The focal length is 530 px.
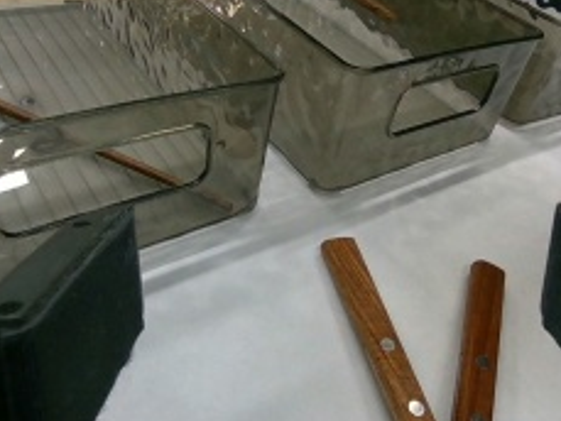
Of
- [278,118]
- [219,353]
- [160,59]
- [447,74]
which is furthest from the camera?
[160,59]

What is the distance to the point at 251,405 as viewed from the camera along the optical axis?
0.193m

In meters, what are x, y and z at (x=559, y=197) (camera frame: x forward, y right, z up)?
(0.319, 0.172, 0.008)

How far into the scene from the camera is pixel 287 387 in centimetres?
20.0

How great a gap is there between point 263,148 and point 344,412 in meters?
0.115

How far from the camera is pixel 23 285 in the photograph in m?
0.068

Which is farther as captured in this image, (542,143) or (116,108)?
(542,143)

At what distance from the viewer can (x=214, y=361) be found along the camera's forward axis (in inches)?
8.05

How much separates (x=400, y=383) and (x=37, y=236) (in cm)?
14.3

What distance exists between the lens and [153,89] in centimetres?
33.5

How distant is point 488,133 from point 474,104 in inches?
1.13

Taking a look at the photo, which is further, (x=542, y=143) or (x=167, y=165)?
(x=542, y=143)

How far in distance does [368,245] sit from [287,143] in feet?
0.245

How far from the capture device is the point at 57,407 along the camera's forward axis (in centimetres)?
6.6

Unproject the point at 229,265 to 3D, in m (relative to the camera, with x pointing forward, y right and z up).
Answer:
(0.240, -0.023, -0.025)

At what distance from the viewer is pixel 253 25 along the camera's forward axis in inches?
11.18

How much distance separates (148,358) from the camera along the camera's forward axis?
201 millimetres

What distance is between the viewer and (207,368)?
0.662 feet

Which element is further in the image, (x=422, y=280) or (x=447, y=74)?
(x=447, y=74)

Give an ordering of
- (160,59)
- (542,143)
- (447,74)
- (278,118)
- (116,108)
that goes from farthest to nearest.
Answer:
(542,143) → (160,59) → (278,118) → (447,74) → (116,108)

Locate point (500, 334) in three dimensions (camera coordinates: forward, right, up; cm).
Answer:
(23.4, 9.8, -5.5)

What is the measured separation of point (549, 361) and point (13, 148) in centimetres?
22.5

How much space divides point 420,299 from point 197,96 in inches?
5.27
